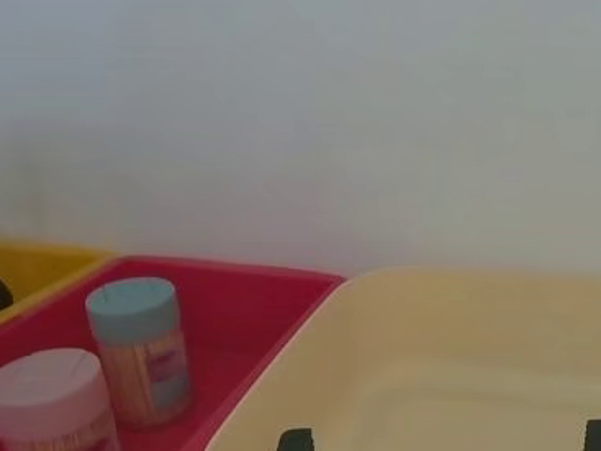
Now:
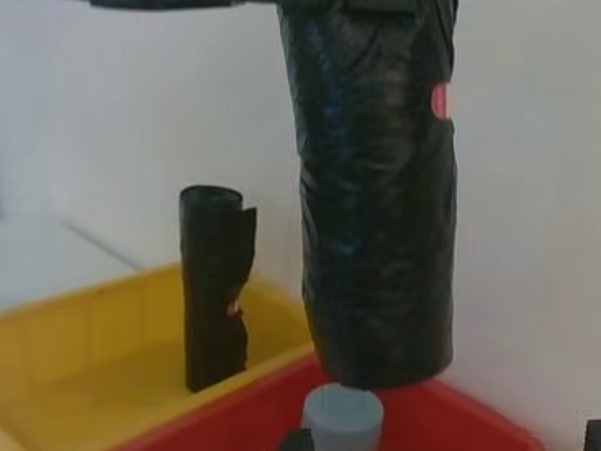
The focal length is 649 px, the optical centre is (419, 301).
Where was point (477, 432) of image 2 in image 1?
[279, 292]
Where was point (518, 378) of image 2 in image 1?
[302, 233]
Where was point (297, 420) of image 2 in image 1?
[93, 349]
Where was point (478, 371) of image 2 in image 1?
[264, 242]
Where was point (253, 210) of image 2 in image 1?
out of view
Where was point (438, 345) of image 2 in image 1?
moved
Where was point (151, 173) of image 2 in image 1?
out of view
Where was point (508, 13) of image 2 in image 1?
out of view
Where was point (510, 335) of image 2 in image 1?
[281, 193]
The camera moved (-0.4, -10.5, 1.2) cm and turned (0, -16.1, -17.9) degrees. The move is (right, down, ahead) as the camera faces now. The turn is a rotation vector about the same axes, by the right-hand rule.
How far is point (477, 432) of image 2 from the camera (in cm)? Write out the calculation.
Match in image 1: (279, 292)
Lens distortion: small
Corrected for the turn = (279, 292) rotated by (0, 16.1, 17.9) degrees = (470, 278)
Disparity in y = 278 - 432 = -154 px
Pixels from centre = 278 - 301 = -23 px
Depth = (focal length * move down - pixels from centre * move ahead) / disparity = (649 * (-10.5) - (-23) * 1.2) / (-154) = (-6814.5 - (-27.6)) / (-154) = -6786.9 / (-154) = 44.1 cm
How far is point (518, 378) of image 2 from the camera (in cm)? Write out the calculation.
Match in image 1: (302, 233)
Lens distortion: small
Corrected for the turn = (302, 233) rotated by (0, 16.1, 17.9) degrees = (509, 229)
Disparity in y = 229 - 378 = -149 px
Pixels from centre = 229 - 301 = -72 px
Depth = (focal length * move down - pixels from centre * move ahead) / disparity = (649 * (-10.5) - (-72) * 1.2) / (-149) = (-6814.5 - (-86.4)) / (-149) = -6728.1 / (-149) = 45.2 cm
